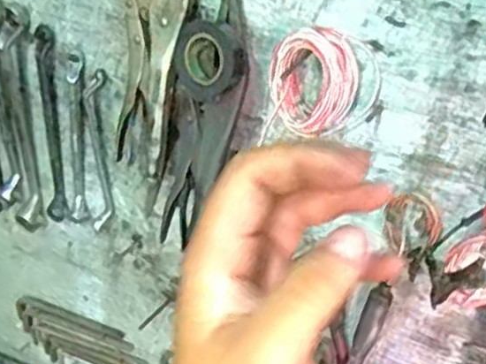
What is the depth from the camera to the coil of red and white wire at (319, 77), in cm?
57.2
